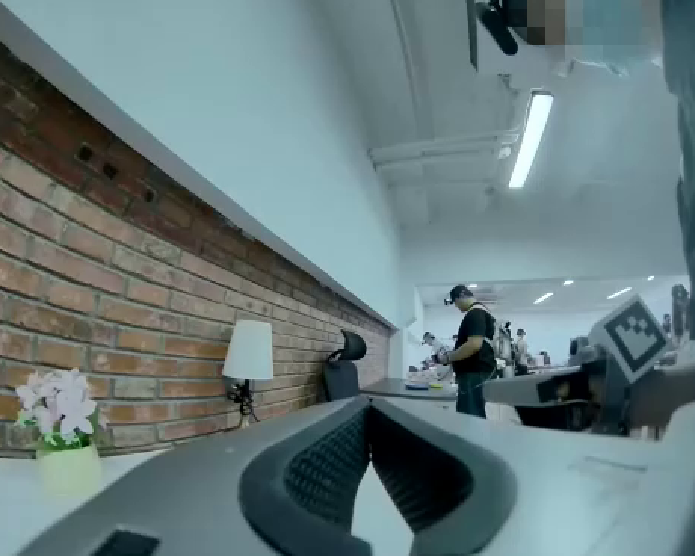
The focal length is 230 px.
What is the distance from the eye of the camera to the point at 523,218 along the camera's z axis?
2848mm

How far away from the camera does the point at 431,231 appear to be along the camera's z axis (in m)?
3.380

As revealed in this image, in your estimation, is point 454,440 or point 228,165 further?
point 228,165

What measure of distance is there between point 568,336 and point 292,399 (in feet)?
17.636

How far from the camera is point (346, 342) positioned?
1.242 m

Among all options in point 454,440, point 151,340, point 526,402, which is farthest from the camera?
point 151,340

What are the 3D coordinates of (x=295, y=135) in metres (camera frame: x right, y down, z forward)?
(-0.230, -0.617, 0.898)

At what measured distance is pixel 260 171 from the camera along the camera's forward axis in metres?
0.706

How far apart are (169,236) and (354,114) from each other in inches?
69.42

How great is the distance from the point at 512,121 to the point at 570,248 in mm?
2129

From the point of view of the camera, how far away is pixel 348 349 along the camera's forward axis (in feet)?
4.102

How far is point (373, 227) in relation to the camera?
2.059 m

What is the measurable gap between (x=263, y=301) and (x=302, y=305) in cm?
29.0

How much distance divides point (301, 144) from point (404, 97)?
4.971 feet

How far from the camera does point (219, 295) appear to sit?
0.705m

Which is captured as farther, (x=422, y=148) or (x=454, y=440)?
(x=422, y=148)

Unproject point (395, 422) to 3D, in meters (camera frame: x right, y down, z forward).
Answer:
(0.020, 0.062, 0.086)

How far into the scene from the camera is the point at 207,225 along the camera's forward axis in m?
0.673

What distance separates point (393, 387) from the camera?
202.2 centimetres

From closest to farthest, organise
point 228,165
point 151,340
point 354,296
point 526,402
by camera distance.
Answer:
point 526,402 < point 151,340 < point 228,165 < point 354,296

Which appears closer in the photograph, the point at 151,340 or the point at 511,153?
the point at 151,340

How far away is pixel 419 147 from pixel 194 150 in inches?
78.44

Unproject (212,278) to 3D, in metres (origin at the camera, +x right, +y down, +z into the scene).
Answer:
(-0.434, 0.000, 0.683)
